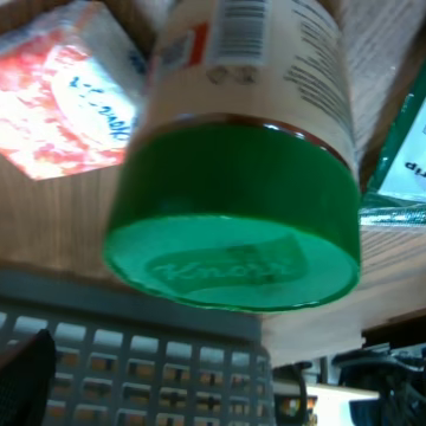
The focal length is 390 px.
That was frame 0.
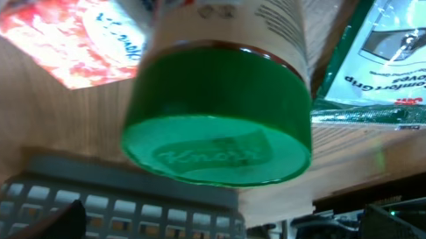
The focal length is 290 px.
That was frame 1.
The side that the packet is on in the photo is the left.
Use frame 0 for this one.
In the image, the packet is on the left.
